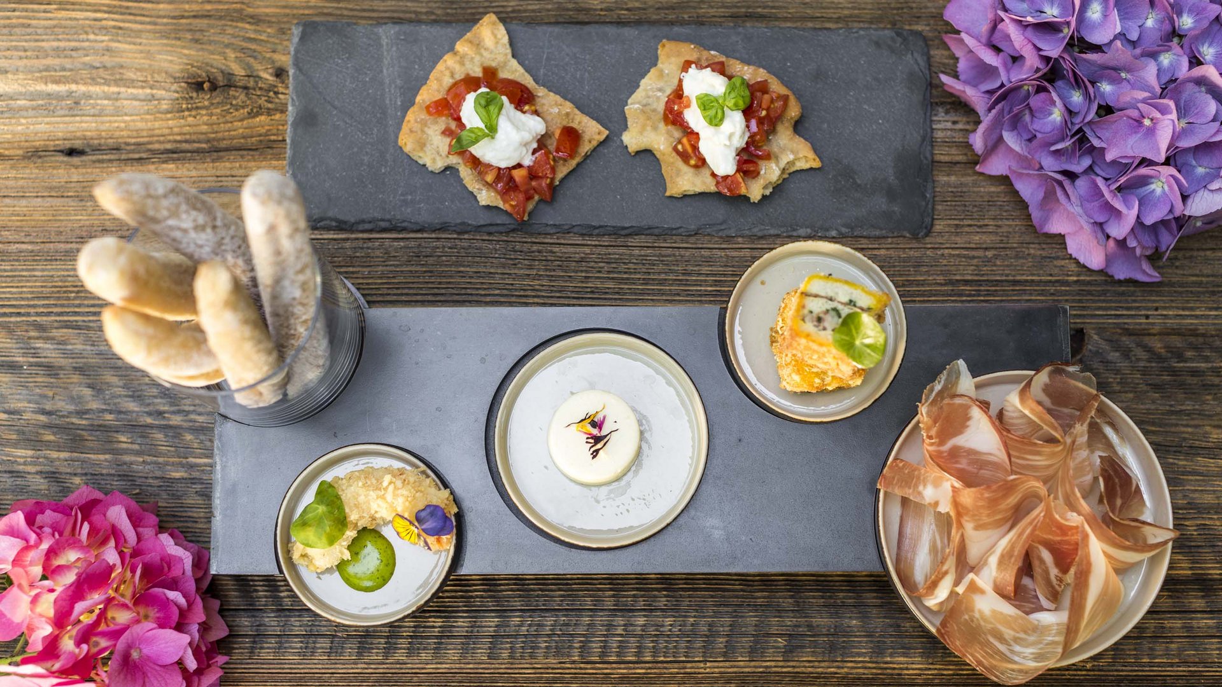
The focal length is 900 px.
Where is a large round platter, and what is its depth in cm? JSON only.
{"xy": [1130, 578], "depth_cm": 58.8}
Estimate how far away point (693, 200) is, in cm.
75.2
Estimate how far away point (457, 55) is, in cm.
76.0
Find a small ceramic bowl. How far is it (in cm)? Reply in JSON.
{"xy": [653, 462], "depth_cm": 62.3}
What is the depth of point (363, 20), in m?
0.79
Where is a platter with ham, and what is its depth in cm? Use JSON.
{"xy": [1023, 520], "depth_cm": 56.5}
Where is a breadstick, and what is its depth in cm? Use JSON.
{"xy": [286, 273], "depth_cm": 49.6}
